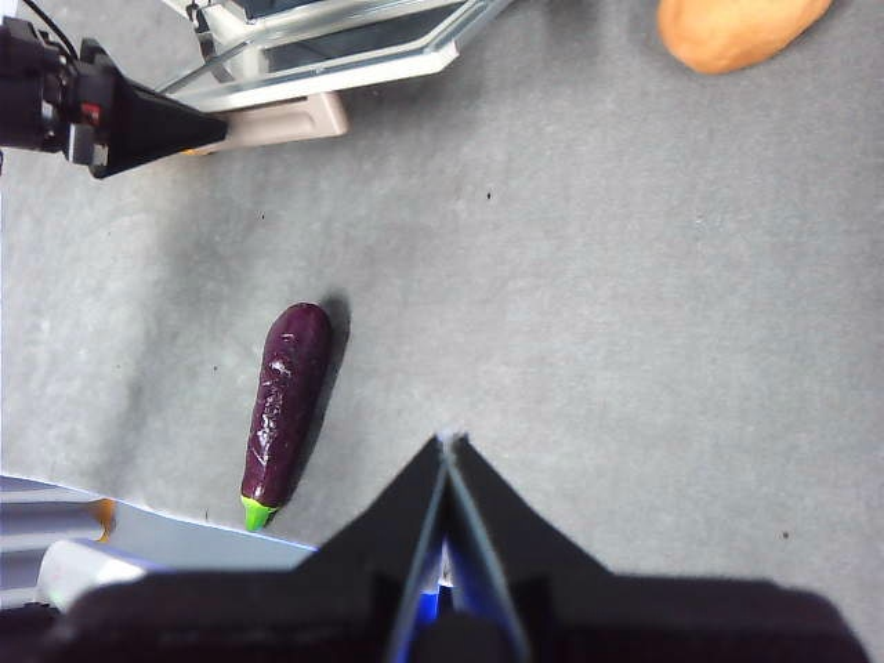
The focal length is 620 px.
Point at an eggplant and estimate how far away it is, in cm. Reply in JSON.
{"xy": [287, 402], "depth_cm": 43.8}
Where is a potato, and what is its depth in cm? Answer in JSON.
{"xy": [734, 26], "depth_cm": 32.5}
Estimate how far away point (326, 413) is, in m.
0.461
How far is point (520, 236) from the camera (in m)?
0.413
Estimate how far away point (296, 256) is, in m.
0.506
